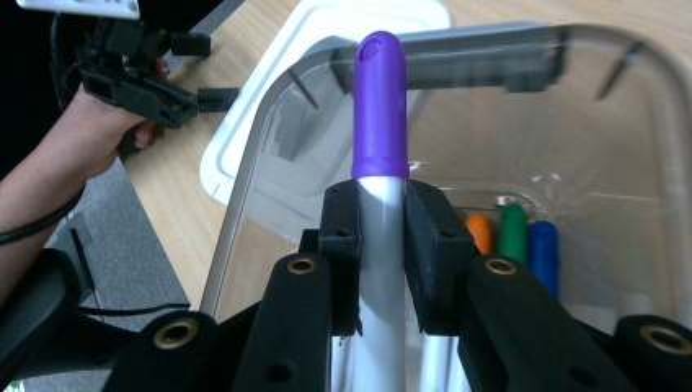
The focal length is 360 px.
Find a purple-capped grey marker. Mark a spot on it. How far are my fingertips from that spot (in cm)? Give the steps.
Where the fingertips would meet: pixel (373, 222), depth ≈ 11.2 cm
Purple-capped grey marker: pixel (379, 115), depth ≈ 10.8 cm
Forward = object depth - fingertip depth = 10.8 - 11.2 = -0.4 cm
Right of the fingertips ≈ 0.2 cm
Down from the fingertips ≈ -3.3 cm
Straight-line distance = √(forward² + right² + down²) = √((-0.4)² + 0.2² + (-3.3)²) = 3.3 cm
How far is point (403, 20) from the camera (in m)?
0.312
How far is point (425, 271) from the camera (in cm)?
8.1
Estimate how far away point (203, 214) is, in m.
0.329
